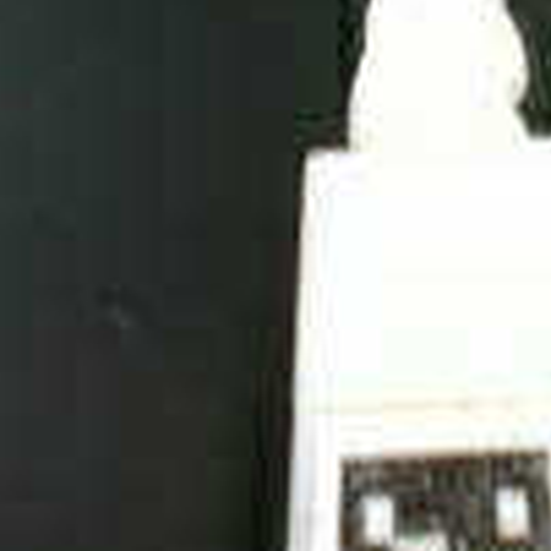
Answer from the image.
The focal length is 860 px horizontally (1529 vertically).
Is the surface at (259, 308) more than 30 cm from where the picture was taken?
No.
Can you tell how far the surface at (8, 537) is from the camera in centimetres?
Around 13.8 cm.
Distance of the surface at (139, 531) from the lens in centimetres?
Around 13.5 cm.
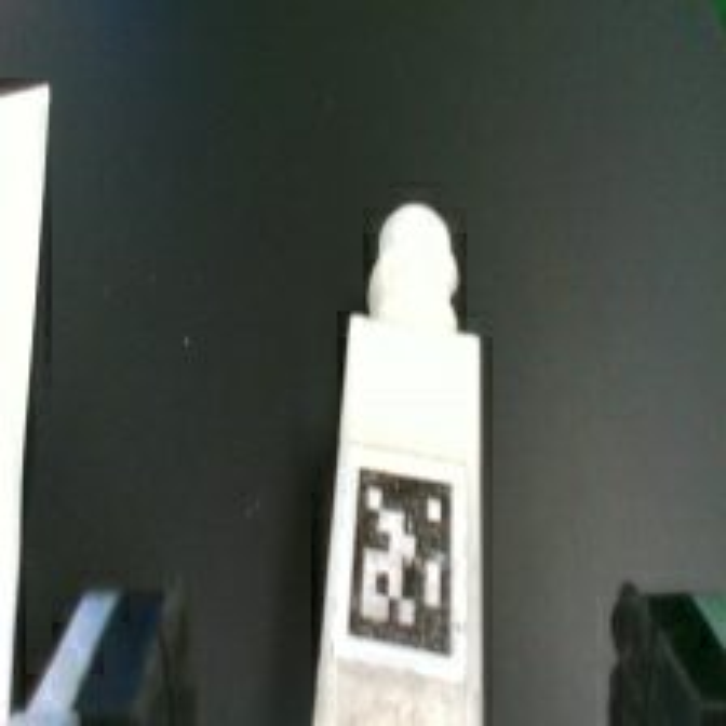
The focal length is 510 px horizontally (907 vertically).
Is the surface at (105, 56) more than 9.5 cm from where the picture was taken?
Yes.
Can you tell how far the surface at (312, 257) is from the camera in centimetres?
Around 16.7 cm.
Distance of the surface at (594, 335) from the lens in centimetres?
Around 16.0 cm.
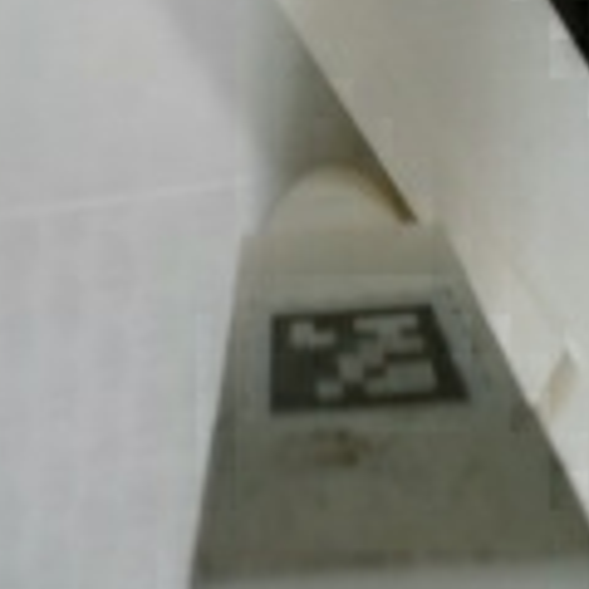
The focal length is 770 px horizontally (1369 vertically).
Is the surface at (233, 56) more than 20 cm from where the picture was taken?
No.
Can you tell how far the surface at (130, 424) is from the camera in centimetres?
Around 15.3 cm.
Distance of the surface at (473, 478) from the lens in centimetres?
Around 7.1 cm.
